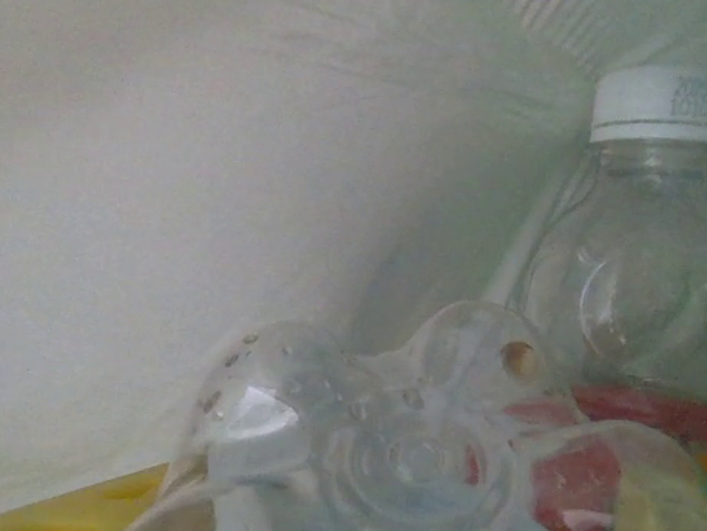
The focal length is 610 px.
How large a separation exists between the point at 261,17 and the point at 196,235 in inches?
3.96

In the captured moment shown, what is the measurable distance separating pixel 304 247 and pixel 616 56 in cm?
13.7

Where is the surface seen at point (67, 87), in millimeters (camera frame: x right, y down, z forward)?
(-150, -94, 332)

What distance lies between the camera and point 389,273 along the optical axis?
9.30 inches

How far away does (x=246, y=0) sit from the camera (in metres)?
0.277

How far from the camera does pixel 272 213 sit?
0.860 feet

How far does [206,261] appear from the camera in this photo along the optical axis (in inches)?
10.95

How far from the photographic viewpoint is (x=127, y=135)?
306 millimetres

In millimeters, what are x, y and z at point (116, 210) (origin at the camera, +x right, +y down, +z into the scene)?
(-115, -27, 307)

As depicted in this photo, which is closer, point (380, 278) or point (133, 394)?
point (380, 278)

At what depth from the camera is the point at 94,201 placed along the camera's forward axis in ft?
1.032

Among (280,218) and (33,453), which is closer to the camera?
(280,218)

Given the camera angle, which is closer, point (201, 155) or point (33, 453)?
point (201, 155)

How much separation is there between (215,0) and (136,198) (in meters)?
0.100

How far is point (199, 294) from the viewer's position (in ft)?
0.914

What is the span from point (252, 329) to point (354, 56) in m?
0.121

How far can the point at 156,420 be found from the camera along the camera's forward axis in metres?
0.287
